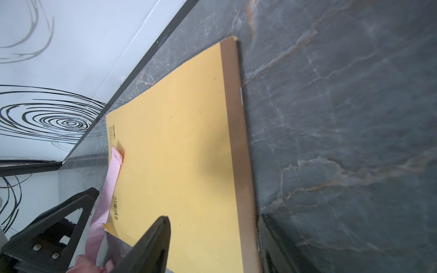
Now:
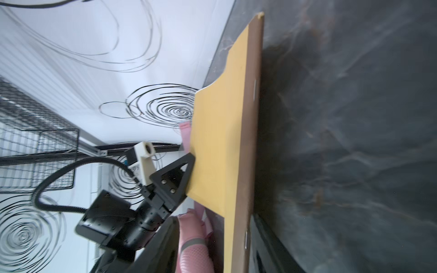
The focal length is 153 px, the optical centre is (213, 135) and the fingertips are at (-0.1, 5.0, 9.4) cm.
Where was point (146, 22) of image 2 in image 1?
[27, 13]
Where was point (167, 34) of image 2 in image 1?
[60, 35]
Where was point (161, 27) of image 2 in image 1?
[53, 27]
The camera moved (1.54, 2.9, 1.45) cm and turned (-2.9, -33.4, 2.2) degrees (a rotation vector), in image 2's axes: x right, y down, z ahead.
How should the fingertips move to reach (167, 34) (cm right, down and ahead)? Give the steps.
In image 1: (60, 35)
Lens distortion: small, but non-square pixels can throw off triangulation
Depth by eye: about 24.4 cm
Right of the camera: about -7.4 cm
Down from the camera: about -15.1 cm
Offset = (right, down, depth) - fingertips = (-7.4, -15.1, 24.4) - (-0.1, 5.0, 9.4) = (-7.3, -20.1, 15.0) cm
Would closing now pinch that exact spot? no
